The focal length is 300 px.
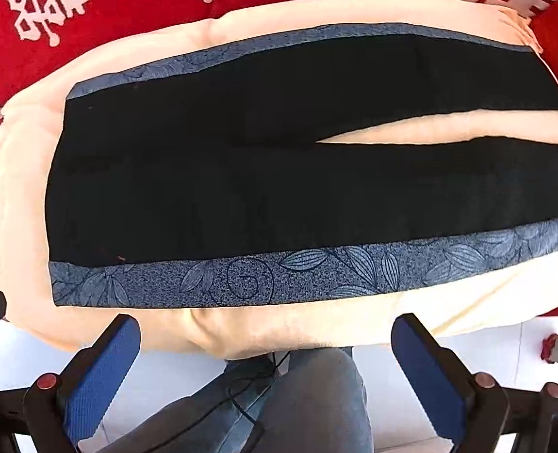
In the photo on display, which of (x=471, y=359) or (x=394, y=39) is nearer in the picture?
(x=394, y=39)

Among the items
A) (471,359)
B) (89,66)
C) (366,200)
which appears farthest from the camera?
(471,359)

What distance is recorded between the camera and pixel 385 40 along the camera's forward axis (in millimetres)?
322

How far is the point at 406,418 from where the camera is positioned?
0.656 metres

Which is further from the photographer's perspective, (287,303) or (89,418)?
(287,303)

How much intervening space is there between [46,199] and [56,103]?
0.642 ft

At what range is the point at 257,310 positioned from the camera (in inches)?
12.47

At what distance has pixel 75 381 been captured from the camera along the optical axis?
62 millimetres

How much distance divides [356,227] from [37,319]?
0.489 meters

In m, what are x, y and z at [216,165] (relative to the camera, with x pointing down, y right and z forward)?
(-0.066, -0.067, 0.312)

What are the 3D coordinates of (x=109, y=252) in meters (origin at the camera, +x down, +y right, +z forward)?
(0.031, -0.205, 0.318)

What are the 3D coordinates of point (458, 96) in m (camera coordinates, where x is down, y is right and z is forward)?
(-0.159, 0.223, 0.293)

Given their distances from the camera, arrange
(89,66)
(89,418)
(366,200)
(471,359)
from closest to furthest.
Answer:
1. (89,418)
2. (366,200)
3. (89,66)
4. (471,359)

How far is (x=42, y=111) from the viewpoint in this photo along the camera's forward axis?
0.379 meters

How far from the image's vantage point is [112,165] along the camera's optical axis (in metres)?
0.331

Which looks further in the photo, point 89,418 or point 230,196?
point 230,196

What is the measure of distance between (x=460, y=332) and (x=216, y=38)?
534 mm

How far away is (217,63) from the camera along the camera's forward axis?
1.178 feet

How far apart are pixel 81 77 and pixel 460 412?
59.8 cm

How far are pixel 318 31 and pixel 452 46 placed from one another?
0.639 feet

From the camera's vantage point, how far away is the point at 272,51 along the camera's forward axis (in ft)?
1.129

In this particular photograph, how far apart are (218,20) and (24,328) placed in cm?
61.5

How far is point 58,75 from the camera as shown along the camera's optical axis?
0.393m
